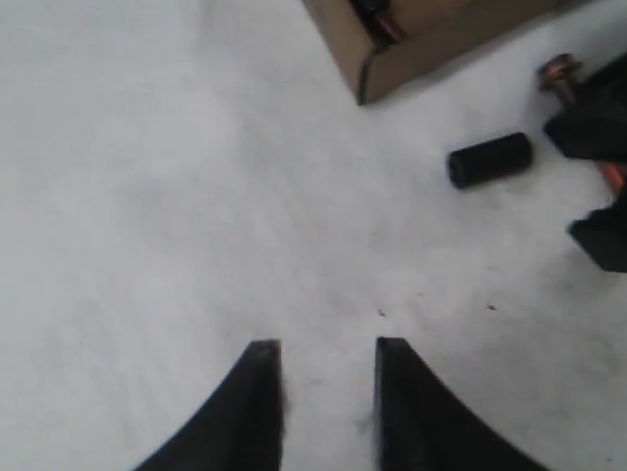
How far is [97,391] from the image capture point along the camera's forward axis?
0.250 metres

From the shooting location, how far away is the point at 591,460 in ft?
0.760

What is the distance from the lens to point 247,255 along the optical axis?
25.4 cm

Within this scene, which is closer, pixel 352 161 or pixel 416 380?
pixel 416 380

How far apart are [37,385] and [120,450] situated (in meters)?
0.048

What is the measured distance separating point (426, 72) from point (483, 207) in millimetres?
70

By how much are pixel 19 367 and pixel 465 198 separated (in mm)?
215

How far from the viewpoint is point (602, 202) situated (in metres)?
0.246

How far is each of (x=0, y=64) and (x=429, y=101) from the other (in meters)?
0.213

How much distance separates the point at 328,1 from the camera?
25.9 cm

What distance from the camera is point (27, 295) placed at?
25.9 cm

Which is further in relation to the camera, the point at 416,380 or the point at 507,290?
the point at 507,290

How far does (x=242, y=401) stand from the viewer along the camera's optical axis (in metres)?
0.089

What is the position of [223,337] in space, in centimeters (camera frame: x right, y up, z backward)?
(-4.0, -4.6, -25.0)

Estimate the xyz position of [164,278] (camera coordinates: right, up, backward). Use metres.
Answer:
(-0.068, -0.019, -0.256)

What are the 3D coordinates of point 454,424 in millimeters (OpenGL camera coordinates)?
(21, -27, -82)

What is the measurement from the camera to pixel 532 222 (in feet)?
0.811

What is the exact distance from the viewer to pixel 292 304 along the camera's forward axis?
250 mm

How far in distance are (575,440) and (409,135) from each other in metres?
0.149

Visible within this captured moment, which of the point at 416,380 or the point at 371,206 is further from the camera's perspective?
the point at 371,206

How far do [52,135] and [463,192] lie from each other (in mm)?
197
